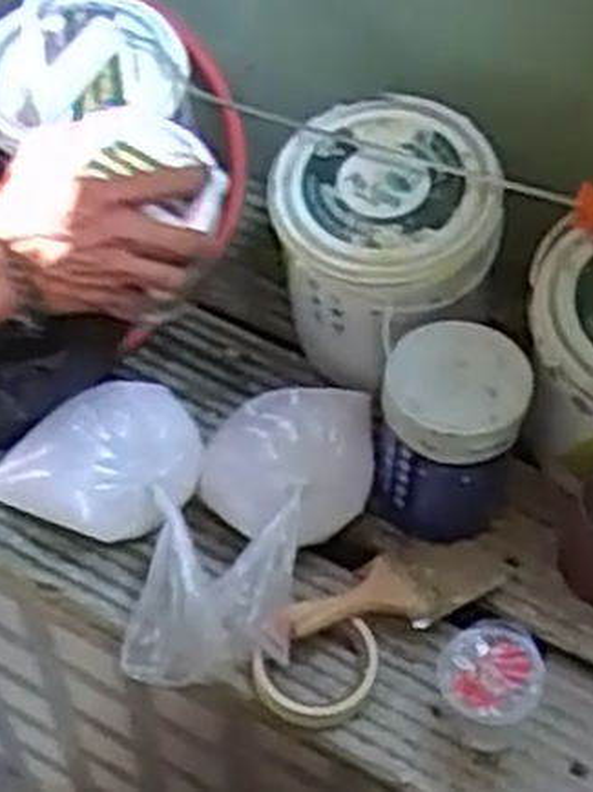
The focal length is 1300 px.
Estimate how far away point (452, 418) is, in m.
0.961
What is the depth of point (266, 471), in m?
0.987
